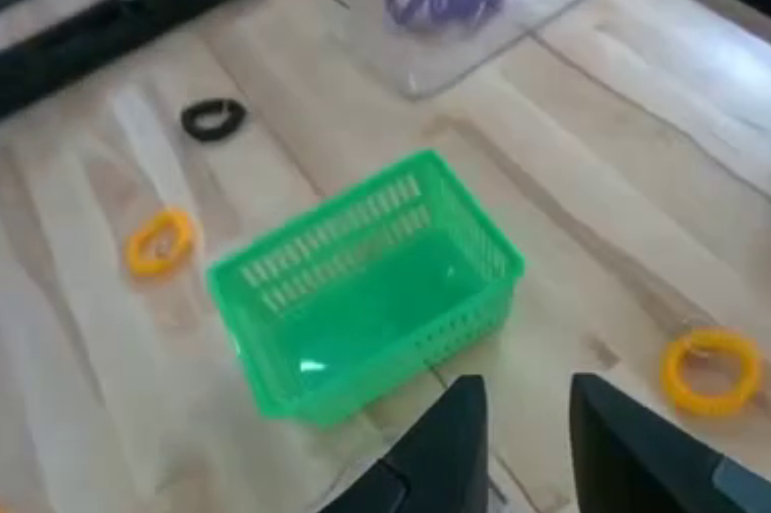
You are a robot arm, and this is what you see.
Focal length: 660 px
[request] Which way does the orange keychain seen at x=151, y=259 travel if it's shoved outward, away from the photo's middle, right or left?
[reply] left
[request] Would the orange keychain mostly fit inside a crop of the image's left half?
[reply] yes
